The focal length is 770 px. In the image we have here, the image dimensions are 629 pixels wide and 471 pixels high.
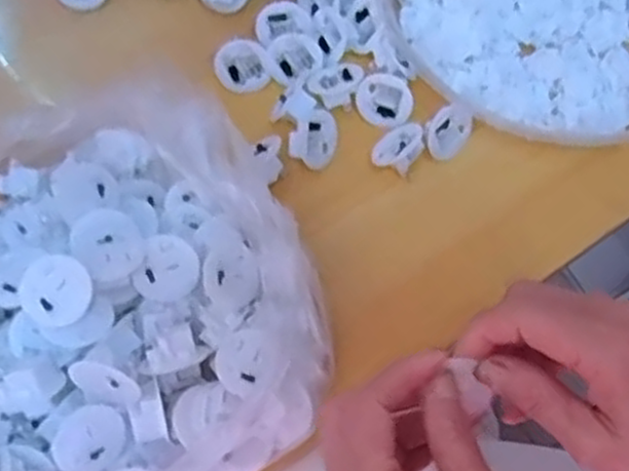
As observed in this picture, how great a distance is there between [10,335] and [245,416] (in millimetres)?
120

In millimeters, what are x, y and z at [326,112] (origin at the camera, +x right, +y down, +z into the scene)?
(7, -70, 444)

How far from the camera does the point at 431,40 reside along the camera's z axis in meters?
0.457

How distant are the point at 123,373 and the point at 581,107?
0.932ft

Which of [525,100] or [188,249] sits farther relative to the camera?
[525,100]

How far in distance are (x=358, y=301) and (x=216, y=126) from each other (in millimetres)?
128

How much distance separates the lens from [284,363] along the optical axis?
0.372 metres

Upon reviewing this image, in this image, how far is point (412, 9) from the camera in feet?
1.534

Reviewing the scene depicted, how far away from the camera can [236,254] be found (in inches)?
15.54

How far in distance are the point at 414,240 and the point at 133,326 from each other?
0.165 m

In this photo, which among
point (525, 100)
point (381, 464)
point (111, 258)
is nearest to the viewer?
point (381, 464)

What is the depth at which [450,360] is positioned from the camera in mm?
313

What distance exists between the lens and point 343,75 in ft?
1.499

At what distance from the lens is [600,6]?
455 mm

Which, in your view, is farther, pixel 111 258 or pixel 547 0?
pixel 547 0

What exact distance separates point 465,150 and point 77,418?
0.829ft

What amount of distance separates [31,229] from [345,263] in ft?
0.536

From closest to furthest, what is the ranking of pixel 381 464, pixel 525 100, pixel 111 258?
pixel 381 464
pixel 111 258
pixel 525 100

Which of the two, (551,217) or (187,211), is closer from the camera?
(187,211)

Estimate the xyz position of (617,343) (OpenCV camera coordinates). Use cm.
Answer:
(11.1, 4.0, 27.3)

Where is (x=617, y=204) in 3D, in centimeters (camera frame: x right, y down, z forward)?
(18.1, -1.9, 44.6)

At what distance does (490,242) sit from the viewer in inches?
17.87

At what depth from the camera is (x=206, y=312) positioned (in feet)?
1.256
